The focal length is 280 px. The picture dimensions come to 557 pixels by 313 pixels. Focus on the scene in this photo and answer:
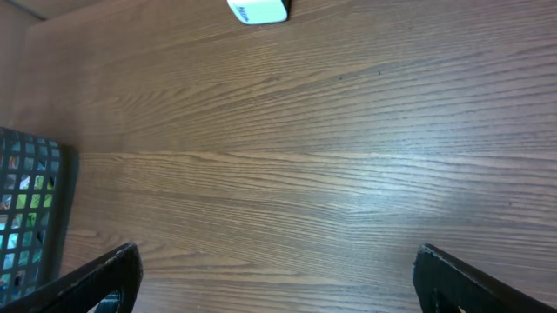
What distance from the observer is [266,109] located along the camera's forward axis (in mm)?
440

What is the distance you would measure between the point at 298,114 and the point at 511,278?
1.012ft

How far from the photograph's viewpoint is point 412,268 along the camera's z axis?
1.071 ft

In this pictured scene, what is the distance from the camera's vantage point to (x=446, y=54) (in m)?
0.343

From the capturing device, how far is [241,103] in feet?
1.517

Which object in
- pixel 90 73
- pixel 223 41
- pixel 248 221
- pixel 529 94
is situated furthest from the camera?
pixel 90 73

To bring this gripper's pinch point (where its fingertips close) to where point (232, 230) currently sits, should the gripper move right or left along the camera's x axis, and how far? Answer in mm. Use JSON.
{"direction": "left", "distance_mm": 66}

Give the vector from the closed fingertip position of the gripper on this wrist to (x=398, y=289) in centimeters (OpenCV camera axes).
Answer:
(14.4, 12.4, 23.5)

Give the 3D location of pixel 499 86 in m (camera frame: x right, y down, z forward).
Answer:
(0.253, -0.077, 0.315)

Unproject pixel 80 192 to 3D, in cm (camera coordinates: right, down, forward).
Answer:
(-42.9, 8.3, 61.4)

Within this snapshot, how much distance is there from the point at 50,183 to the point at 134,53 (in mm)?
319

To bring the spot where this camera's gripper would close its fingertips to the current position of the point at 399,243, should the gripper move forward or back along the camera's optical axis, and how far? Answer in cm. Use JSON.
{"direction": "forward", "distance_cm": 24.1}

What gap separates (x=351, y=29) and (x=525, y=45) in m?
0.200

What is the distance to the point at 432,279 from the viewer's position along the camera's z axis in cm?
8.3

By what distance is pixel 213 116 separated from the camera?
484 mm

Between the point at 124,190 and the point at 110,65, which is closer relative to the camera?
the point at 124,190

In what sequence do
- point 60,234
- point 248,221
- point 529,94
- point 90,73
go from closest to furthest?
1. point 529,94
2. point 248,221
3. point 60,234
4. point 90,73

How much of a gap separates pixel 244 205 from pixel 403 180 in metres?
0.228

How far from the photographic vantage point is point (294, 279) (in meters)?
0.384

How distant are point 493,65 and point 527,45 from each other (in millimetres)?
37

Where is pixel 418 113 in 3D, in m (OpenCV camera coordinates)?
(0.176, -0.051, 0.347)

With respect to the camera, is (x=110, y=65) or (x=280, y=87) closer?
(x=280, y=87)

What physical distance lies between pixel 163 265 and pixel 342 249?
0.315 m

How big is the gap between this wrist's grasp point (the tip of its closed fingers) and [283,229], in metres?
0.315

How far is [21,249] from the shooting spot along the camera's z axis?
53.5 cm

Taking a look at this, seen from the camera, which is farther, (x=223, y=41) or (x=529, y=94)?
(x=223, y=41)

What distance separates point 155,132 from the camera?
0.540 meters
